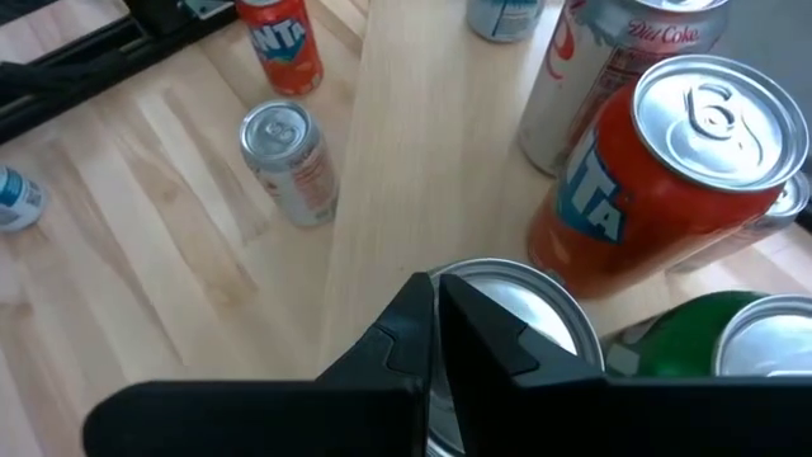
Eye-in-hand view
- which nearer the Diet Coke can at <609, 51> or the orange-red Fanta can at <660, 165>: orange-red Fanta can
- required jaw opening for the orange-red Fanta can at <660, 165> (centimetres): 6.4
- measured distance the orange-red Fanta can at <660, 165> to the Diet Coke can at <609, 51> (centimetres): 6.7
